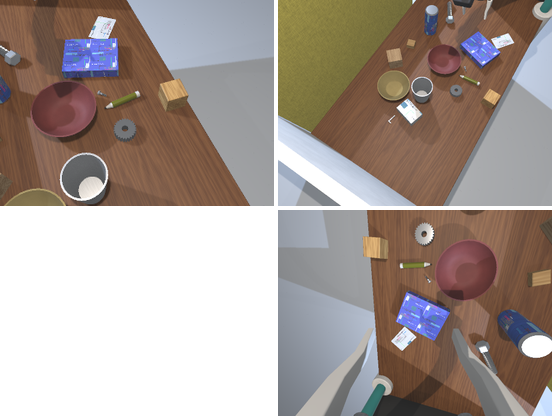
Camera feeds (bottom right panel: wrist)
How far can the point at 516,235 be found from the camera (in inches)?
11.63

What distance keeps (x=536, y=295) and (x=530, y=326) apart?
0.12m

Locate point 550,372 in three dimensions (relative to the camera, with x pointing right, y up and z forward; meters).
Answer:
(0.378, -0.166, 0.378)

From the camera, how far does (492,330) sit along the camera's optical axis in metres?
0.38

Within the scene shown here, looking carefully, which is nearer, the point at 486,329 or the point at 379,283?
the point at 486,329

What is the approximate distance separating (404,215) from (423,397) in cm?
62.7

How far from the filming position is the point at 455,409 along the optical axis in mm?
517

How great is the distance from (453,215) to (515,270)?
19.7 cm

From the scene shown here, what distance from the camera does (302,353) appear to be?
1818mm

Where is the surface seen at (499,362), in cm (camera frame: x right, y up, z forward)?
(25.5, -14.8, 40.6)

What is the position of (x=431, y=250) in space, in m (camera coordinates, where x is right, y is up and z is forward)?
(0.043, 0.166, 0.350)

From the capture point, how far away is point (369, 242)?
13.28 inches

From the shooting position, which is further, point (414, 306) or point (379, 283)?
point (379, 283)

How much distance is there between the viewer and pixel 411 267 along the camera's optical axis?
36.7 cm

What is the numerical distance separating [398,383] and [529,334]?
1.599ft

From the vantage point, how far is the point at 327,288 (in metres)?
1.34

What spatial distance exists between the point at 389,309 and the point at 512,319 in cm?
33.7

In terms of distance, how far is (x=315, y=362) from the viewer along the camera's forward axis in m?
1.80

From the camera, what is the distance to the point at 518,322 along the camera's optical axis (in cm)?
27.8

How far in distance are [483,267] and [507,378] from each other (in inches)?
13.64
